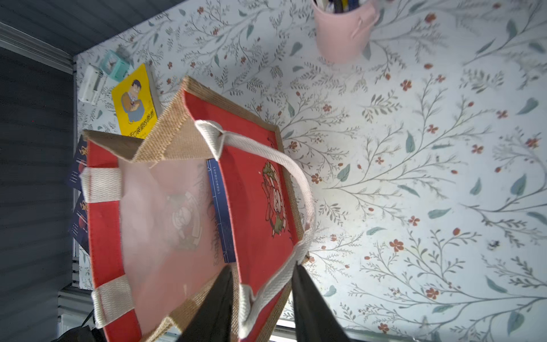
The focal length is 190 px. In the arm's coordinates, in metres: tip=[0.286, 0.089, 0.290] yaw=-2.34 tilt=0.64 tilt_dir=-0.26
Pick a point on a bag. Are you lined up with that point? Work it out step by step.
Bag: pixel (156, 252)
Spot straight below the gripper: (317, 210)
Gap right in the picture ≈ -0.210 m
Gap up in the picture ≈ -0.049 m
Picture right, in the arm's axes = (cos(yaw), sin(yaw)) = (cos(-2.34), sin(-2.34)) = (-0.696, -0.718)
Picture up, in the arm's axes = (-sin(yaw), cos(yaw)) = (0.718, -0.696)
Move = gap right * picture right + gap up * picture up = -0.210 * (-0.696, -0.718) + (-0.049) * (0.718, -0.696) = (0.111, 0.185) m
Goal = tip + move = (0.286, 0.089) + (0.111, 0.185) = (0.397, 0.274) m
Distance to move = sqrt(0.111^2 + 0.185^2) = 0.216 m
Lined up (within 0.02 m)? 0.216 >= 0.02, so no
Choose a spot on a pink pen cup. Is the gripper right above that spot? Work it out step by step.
Pink pen cup: pixel (344, 29)
Spot straight below the gripper: (317, 210)
Gap right in the picture ≈ 0.049 m
Gap up in the picture ≈ 0.251 m
Picture right, in the arm's axes = (cos(yaw), sin(yaw)) = (cos(-2.34), sin(-2.34)) = (-0.696, -0.718)
Picture up, in the arm's axes = (-sin(yaw), cos(yaw)) = (0.718, -0.696)
Move = gap right * picture right + gap up * picture up = 0.049 * (-0.696, -0.718) + 0.251 * (0.718, -0.696) = (0.146, -0.210) m
Goal = tip + move = (0.286, 0.089) + (0.146, -0.210) = (0.432, -0.121) m
Distance to move = sqrt(0.146^2 + (-0.210)^2) = 0.256 m
Lined up (within 0.02 m)? 0.256 >= 0.02, so no
